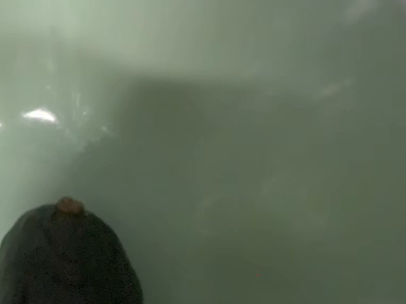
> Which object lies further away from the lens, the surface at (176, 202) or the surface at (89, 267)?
the surface at (176, 202)
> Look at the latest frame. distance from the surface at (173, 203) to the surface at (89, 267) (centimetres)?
4.7 centimetres
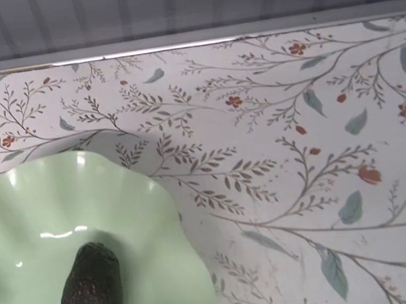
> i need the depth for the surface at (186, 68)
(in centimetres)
43.6 centimetres
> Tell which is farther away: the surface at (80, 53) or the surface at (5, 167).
the surface at (80, 53)
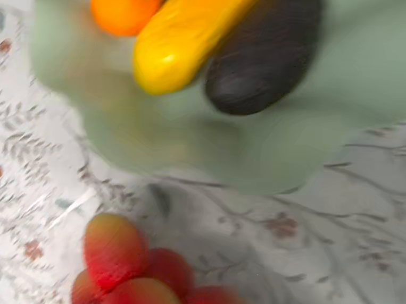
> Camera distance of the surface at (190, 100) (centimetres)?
26.0 centimetres
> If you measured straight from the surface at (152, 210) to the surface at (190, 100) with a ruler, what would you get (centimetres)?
7.6 centimetres
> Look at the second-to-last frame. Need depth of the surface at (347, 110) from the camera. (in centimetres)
41.0 centimetres
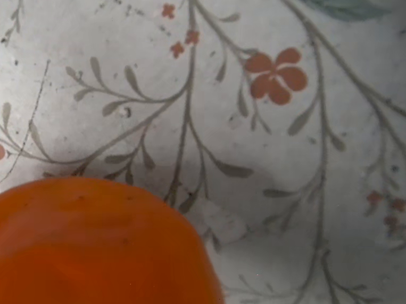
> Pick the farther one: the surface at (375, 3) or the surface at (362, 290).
the surface at (362, 290)
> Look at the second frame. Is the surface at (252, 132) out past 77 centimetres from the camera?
no
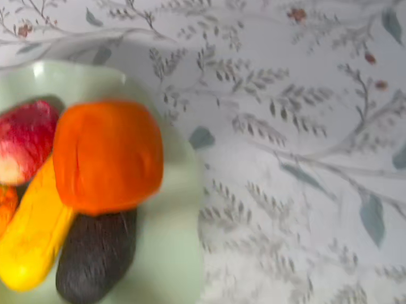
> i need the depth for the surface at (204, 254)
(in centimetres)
30.0 centimetres
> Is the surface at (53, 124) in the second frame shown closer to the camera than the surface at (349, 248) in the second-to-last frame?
no
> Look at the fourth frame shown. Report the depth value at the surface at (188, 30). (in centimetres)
10.7 centimetres
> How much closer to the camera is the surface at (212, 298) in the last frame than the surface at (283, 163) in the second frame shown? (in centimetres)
8.9 centimetres
